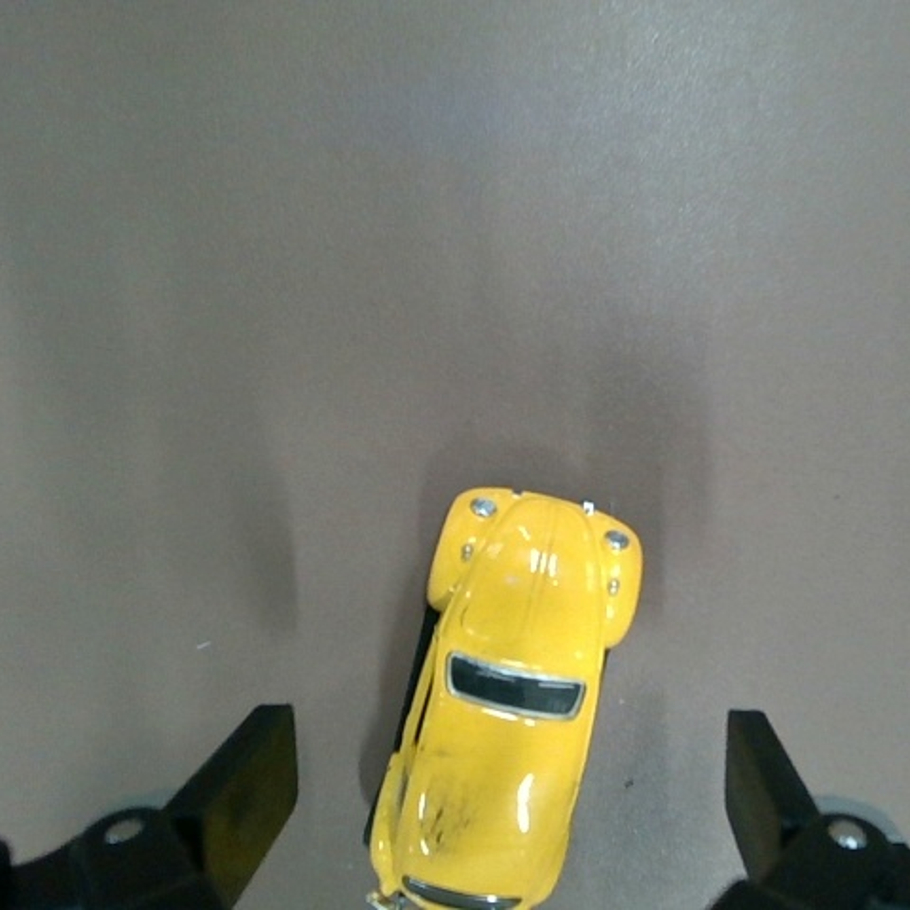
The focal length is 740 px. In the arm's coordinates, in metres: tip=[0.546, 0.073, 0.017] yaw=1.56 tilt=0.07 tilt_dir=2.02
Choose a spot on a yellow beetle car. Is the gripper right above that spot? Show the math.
Yellow beetle car: pixel (533, 586)
Going straight down, the gripper lands at: (517, 724)
Gap right in the picture ≈ 0.005 m
Gap up in the picture ≈ 0.034 m
Picture right, in the arm's axes = (cos(yaw), sin(yaw)) = (cos(1.56), sin(1.56)) = (0.011, 1.000)
Picture up, in the arm's axes = (-sin(yaw), cos(yaw)) = (-1.000, 0.011)
Move = gap right * picture right + gap up * picture up = 0.005 * (0.011, 1.000) + 0.034 * (-1.000, 0.011) = (-0.034, 0.005) m
Goal = tip + move = (0.546, 0.073) + (-0.034, 0.005) = (0.512, 0.078) m
Length of the move = sqrt((-0.034)^2 + 0.005^2) = 0.034 m
Lined up (within 0.02 m)? 0.034 >= 0.02, so no
